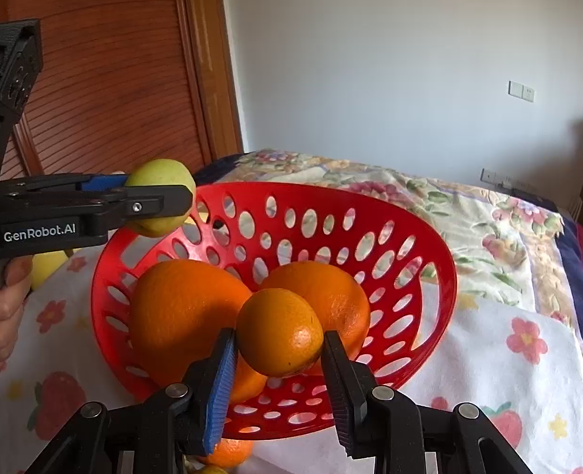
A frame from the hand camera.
Tell me the distance from the viewpoint to the small orange at pixel column 227, row 451. Report lengths in m. A rough figure will do.
Answer: 0.13 m
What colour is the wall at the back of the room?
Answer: Pale grey-white
If I'm looking through this camera, how far away is the red perforated basket at pixel column 433, row 250 (m)? A rough figure will do.
Answer: 0.18 m
Could you estimate how far the spot at column 180, row 340 is from the camera (m)? A rough figure will do.
Answer: 0.12 m
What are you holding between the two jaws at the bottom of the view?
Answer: A small orange fruit
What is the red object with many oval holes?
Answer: A plastic basket
What's the range from the camera to the spot at pixel column 161, row 174 (m)? A rough figure will do.
Answer: 0.17 m
